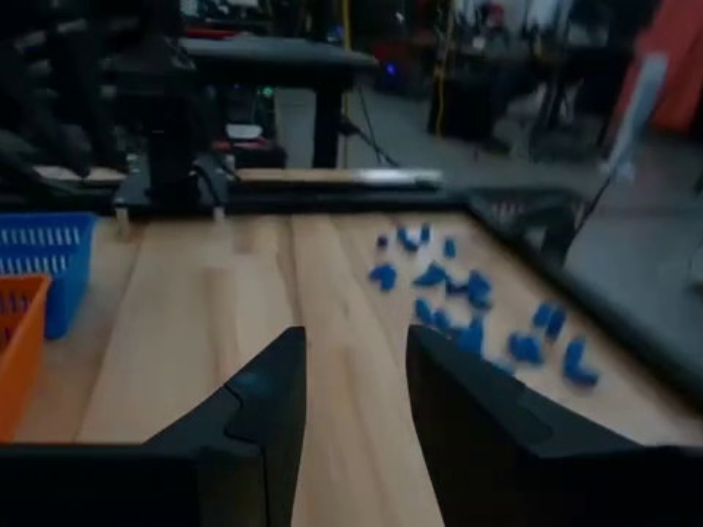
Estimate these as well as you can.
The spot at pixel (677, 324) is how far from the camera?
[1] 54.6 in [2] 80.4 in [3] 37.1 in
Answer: [2]
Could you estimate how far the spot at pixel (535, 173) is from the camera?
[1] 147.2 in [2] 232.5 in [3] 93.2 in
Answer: [1]
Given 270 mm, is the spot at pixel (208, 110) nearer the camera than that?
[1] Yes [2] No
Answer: [2]
